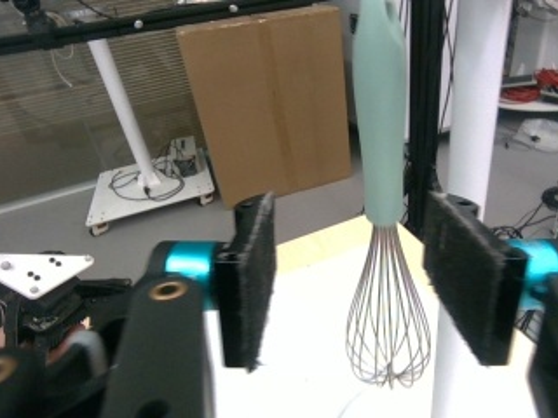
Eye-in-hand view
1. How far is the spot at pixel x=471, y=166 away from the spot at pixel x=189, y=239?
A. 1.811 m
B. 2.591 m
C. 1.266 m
A
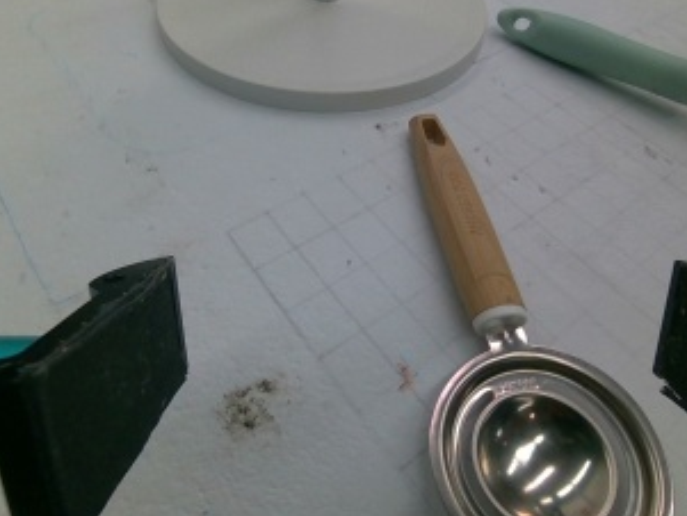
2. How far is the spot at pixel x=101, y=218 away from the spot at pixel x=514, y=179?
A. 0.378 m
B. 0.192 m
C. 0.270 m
B
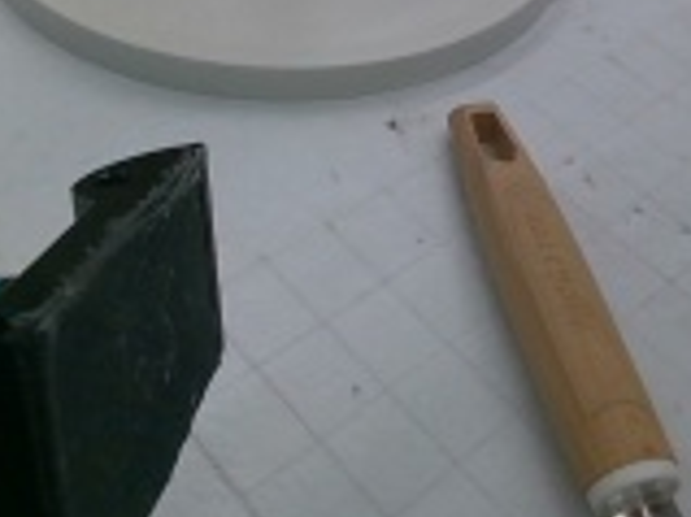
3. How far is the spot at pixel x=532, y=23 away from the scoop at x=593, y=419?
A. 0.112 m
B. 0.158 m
B
